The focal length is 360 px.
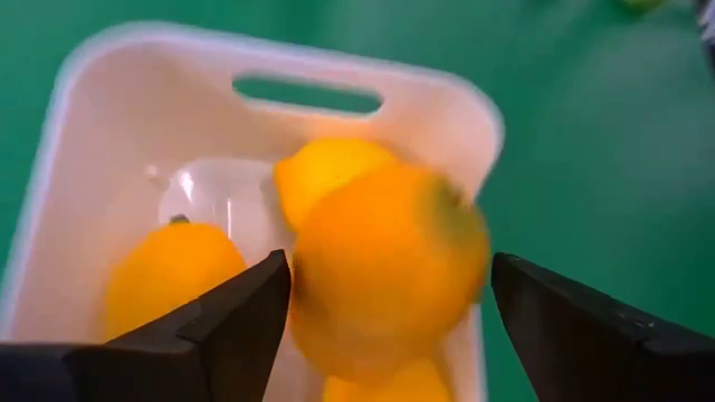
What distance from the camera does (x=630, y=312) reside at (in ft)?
0.226

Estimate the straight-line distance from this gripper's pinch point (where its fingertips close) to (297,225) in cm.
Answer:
4.5

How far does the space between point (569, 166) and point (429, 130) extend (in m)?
0.145

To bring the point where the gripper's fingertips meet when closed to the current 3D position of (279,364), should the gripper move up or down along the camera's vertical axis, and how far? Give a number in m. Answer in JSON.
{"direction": "down", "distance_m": 0.050}

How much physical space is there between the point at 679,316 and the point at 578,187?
0.103 meters

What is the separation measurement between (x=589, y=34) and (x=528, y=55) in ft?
0.247

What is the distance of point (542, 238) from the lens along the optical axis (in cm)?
21.7

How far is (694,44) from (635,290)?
0.259m

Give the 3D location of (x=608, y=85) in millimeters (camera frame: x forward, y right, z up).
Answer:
(280, 194, 93)

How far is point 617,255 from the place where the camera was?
0.231 m

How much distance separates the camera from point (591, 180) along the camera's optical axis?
0.801ft

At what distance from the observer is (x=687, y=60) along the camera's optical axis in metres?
0.316

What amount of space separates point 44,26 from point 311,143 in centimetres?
15.2

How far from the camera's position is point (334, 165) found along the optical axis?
0.140 metres

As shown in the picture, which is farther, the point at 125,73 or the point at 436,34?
the point at 436,34

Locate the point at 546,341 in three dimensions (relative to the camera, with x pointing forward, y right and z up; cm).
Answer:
(8.1, 4.2, -3.1)

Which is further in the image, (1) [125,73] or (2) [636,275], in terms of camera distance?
(2) [636,275]

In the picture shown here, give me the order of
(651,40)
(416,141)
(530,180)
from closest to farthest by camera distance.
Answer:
(416,141), (530,180), (651,40)

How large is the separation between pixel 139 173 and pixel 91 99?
0.143ft

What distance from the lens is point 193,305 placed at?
72 mm

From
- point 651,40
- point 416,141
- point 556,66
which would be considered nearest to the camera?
point 416,141

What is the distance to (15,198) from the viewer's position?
15.2cm

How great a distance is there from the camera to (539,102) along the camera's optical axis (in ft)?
0.826

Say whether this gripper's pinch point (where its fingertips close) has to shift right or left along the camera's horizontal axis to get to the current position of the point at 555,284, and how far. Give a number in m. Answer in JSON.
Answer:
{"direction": "right", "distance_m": 0.035}

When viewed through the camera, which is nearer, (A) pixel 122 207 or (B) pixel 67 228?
(B) pixel 67 228

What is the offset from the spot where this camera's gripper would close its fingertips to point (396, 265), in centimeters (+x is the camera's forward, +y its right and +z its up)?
(-1.8, -0.1, 0.4)

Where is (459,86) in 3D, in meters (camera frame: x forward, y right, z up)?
(0.127, 0.035, 0.042)
